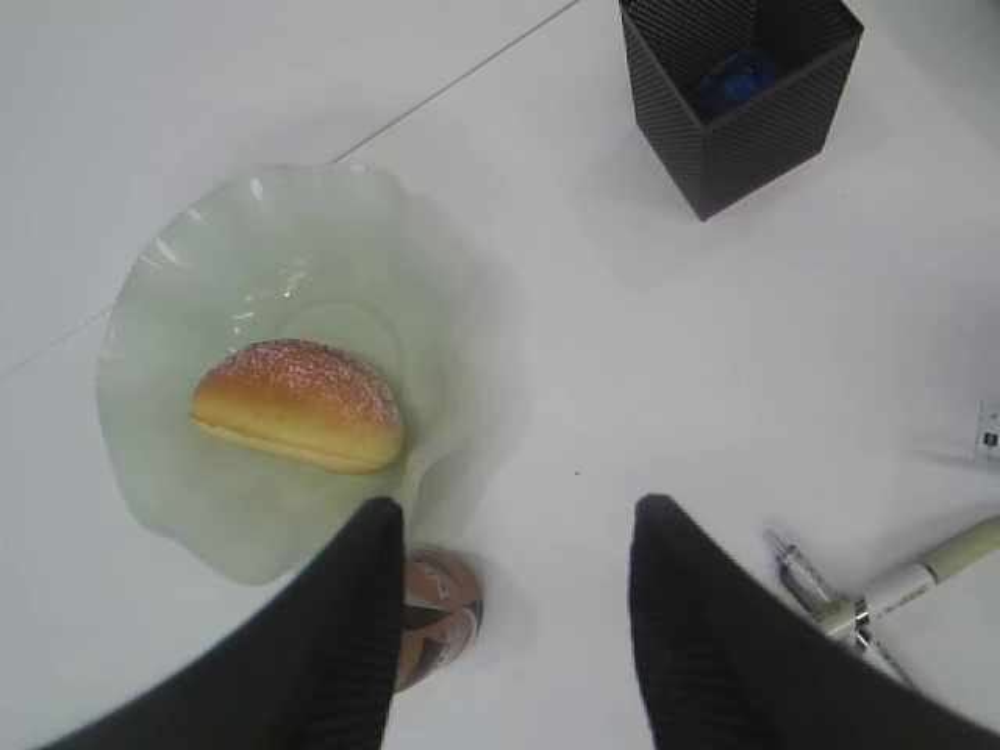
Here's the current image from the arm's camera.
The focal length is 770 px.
Input: The bottle cap at column 436, row 611 — depth?
A) 32.7 centimeters
B) 51.3 centimeters
Output: A)
Input: what is distance of the bread at column 296, row 407 to the camera
A) 9.2 centimeters
B) 37.7 centimeters
C) 18.6 centimeters
Output: B)
Input: Would a 20 centimeters advance of the TCP along its approach vector fall short of the plate at column 424, row 283?
A) No
B) Yes
Output: B)
Input: Relative to the gripper, how far over to the left or right is the bottle cap at column 436, row 611?
A) right by 3.1 centimeters
B) left by 3.1 centimeters
Output: B)
Input: To center the gripper's aim on the bottle cap at column 436, row 611, which vertical direction in the camera picture?
A) up
B) down
Output: B)
